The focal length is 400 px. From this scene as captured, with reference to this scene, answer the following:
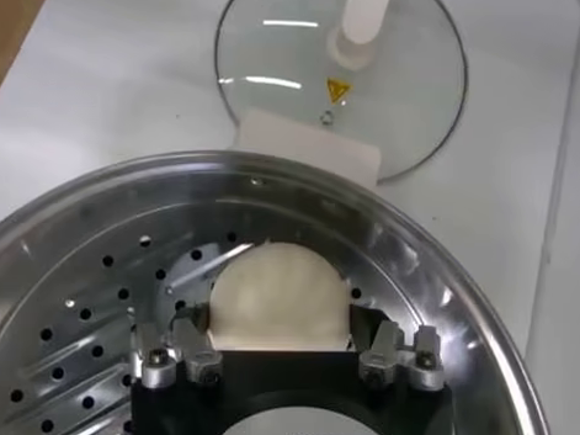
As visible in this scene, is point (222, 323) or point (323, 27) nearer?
point (222, 323)

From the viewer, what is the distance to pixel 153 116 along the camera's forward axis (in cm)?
41.8

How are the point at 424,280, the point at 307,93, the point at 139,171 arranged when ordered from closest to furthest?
1. the point at 139,171
2. the point at 424,280
3. the point at 307,93

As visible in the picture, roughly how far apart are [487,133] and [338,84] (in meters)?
0.18

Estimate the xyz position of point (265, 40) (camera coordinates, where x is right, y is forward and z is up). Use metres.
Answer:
(-0.029, 0.455, 0.201)

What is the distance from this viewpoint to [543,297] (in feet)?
1.39

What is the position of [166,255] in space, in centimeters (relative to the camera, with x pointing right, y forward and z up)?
(-7.7, 24.7, -2.4)

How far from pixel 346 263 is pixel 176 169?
5.01 inches

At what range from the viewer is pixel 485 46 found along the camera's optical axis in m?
0.49

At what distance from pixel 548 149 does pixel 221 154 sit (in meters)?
0.43

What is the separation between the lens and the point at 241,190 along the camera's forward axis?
233 mm

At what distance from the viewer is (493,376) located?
0.613 ft

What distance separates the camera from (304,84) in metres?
0.45

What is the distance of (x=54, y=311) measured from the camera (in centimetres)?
22.9

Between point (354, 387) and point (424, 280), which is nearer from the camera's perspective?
point (354, 387)

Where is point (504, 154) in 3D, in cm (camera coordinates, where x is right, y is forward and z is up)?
(23.5, 46.0, 6.9)

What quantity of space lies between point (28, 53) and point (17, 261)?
33.1 cm

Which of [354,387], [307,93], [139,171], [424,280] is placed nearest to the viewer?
[354,387]

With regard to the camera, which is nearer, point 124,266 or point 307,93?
point 124,266

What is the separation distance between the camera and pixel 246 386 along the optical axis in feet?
0.47

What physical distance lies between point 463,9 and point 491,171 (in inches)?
8.08

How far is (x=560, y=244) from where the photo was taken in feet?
1.41

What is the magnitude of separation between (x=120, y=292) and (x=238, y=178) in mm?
110
